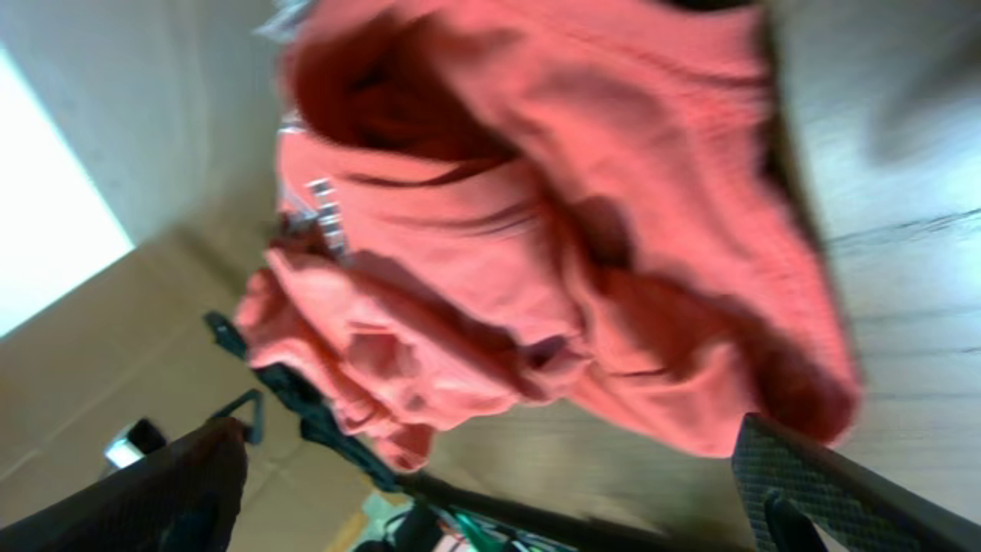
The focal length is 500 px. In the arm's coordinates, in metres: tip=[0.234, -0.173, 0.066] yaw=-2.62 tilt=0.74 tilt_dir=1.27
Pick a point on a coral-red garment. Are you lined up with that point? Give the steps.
Coral-red garment: at (580, 262)
Where the gripper would land if lowered straight down: (648, 214)
Gap right in the picture ≈ -0.012 m
Gap up in the picture ≈ -0.016 m
Picture right, in the arm's axes = (cos(yaw), sin(yaw)) = (cos(-2.62), sin(-2.62)) = (-0.867, -0.498)
Picture up, in the arm's axes = (-sin(yaw), cos(yaw)) = (0.498, -0.867)
Move = gap right × picture right + gap up × picture up = -0.012 × (-0.867, -0.498) + (-0.016) × (0.498, -0.867) = (0.002, 0.020) m
Goal = tip + move = (0.234, -0.173) + (0.002, 0.020) = (0.236, -0.153) m
Distance to move = √(0.002² + 0.020²) = 0.02010 m
Lined up (within 0.02 m)? 0.02010 ≥ 0.02, so no
